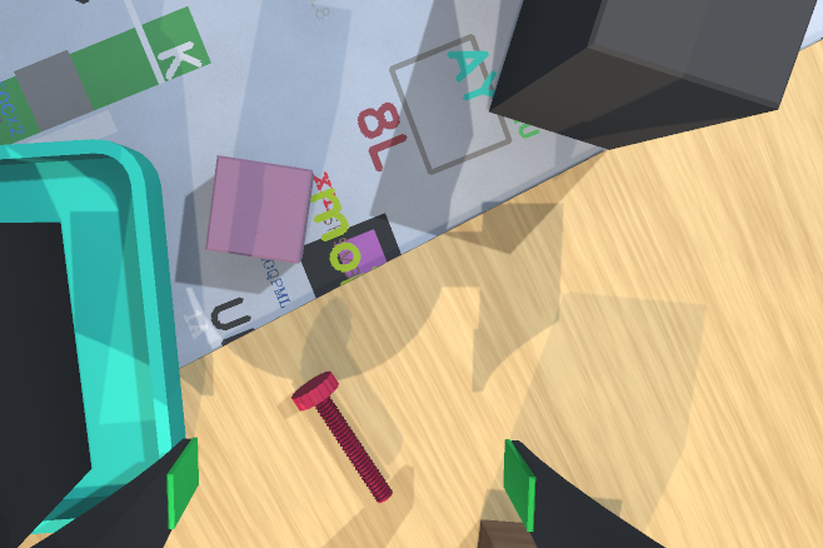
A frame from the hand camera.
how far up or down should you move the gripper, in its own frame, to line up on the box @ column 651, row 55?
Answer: Moving 9.1 cm up aligns it.
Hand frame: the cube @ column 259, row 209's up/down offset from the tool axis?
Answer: Jog 6.3 cm up.
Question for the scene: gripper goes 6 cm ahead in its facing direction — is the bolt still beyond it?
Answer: no
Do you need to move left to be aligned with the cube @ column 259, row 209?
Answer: yes
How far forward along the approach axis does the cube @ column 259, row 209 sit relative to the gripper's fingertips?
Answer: Still 1.7 cm.
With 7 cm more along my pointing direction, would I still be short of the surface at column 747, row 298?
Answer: no
